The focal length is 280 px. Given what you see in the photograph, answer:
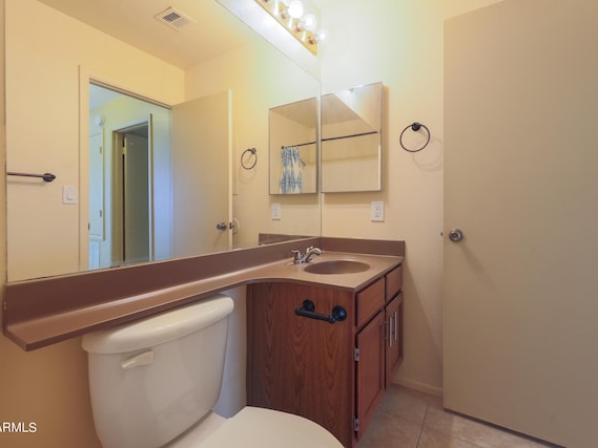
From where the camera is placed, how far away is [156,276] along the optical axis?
99 centimetres

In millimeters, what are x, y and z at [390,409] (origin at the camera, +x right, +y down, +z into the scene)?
(494, 1006, 1530)

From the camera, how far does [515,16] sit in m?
1.31

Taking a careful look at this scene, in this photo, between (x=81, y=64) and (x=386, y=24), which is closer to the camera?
(x=81, y=64)

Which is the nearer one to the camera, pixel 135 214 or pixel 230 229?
pixel 135 214

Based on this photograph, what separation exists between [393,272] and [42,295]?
1428 mm

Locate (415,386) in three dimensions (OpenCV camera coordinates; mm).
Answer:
(697, 975, 1695)

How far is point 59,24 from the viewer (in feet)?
2.92

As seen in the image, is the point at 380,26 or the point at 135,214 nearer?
the point at 135,214

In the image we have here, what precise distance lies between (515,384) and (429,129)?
1.36m

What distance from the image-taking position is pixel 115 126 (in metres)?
1.11

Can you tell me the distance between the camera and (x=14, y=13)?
2.53 ft

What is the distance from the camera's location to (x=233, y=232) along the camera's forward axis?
1.63 meters

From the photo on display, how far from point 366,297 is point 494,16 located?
1.46 m

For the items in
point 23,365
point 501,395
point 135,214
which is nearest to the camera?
point 23,365

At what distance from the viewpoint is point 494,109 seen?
4.45 feet

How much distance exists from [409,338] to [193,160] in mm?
1616

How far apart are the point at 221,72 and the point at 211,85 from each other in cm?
10

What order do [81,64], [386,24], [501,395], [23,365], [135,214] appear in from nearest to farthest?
[23,365] < [81,64] < [135,214] < [501,395] < [386,24]

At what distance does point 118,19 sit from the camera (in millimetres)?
1080

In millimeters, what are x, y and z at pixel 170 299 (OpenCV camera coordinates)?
(-407, 240, 894)

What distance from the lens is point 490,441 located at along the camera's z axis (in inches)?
51.5

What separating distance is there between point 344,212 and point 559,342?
1.24 m
